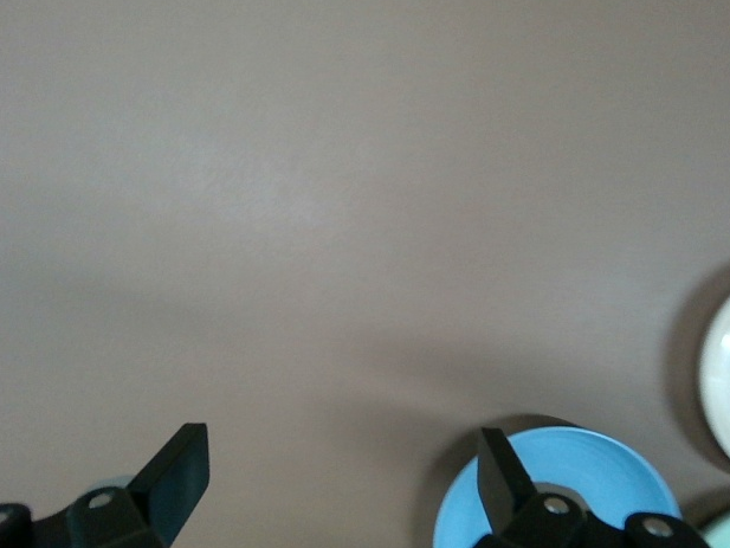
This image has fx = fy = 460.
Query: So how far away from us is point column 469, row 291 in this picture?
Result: It's 38.5 centimetres away.
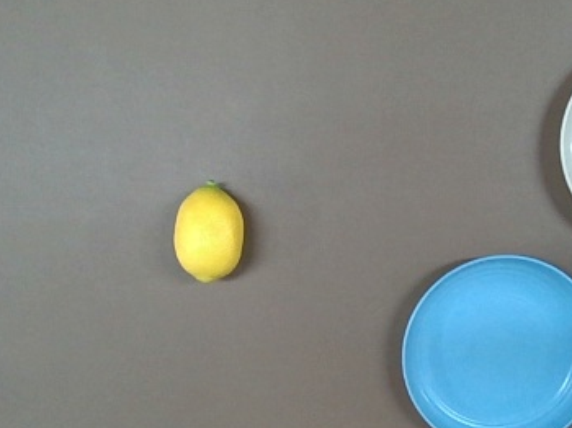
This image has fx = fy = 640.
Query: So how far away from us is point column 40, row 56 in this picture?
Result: It's 64.6 centimetres away.
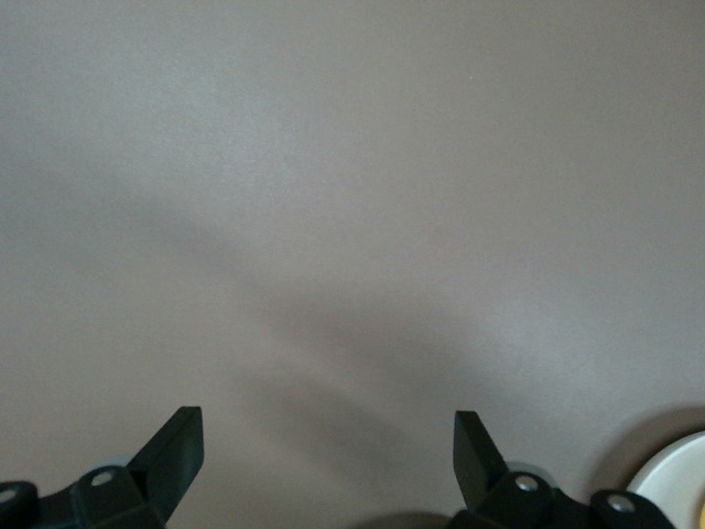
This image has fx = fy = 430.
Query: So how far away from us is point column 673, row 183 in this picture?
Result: It's 33.8 centimetres away.
